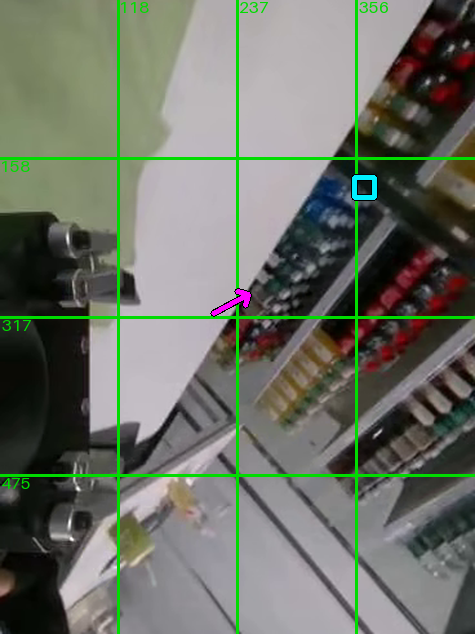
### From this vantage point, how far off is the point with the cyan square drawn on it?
1.13 m

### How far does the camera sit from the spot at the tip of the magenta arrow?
1.56 m

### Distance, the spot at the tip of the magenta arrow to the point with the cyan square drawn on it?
0.58 m

